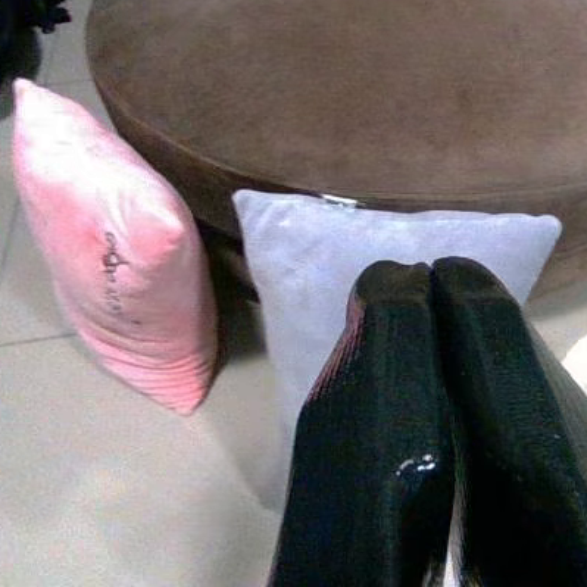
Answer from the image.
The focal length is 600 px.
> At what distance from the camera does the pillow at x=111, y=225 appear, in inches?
21.7 in.
